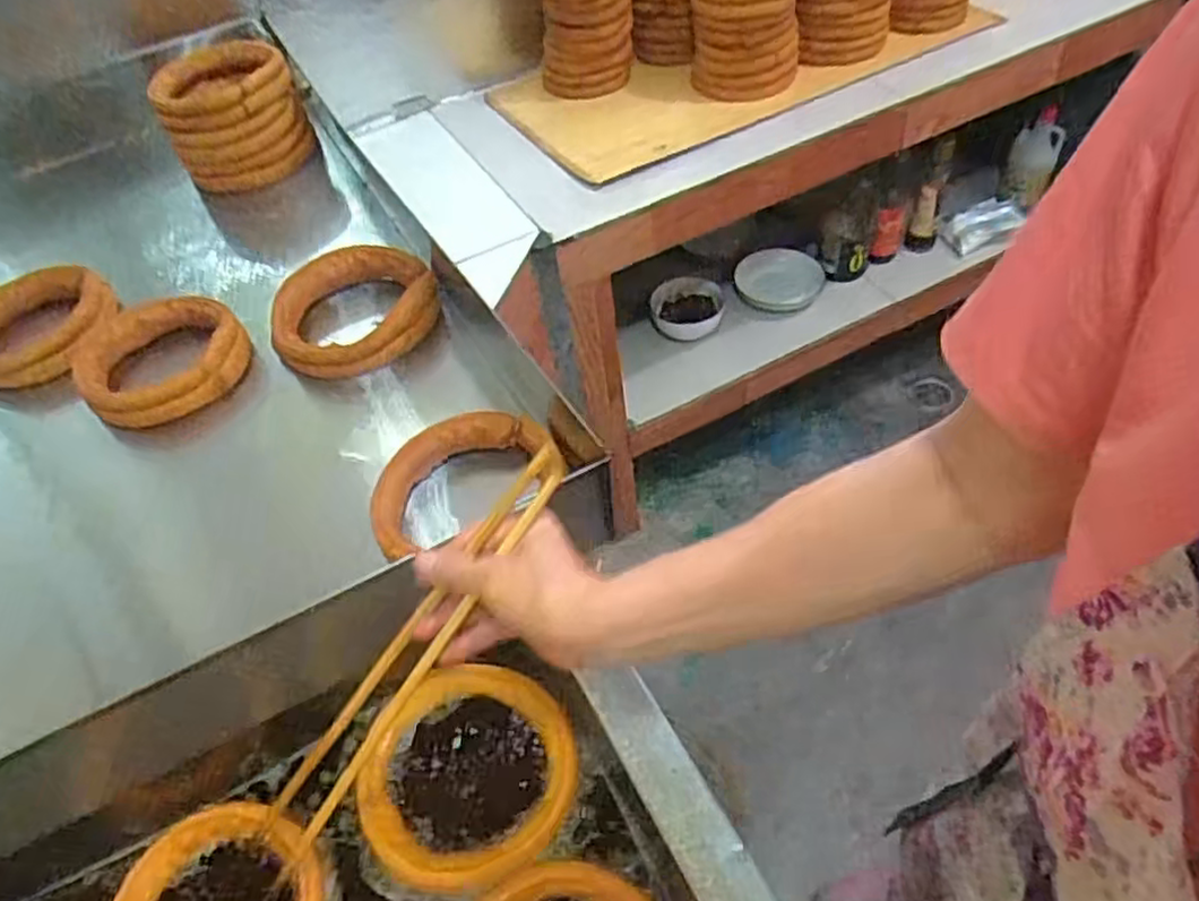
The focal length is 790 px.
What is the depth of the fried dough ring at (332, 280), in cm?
82.5
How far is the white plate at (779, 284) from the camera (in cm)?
151.1
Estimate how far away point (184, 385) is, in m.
0.790
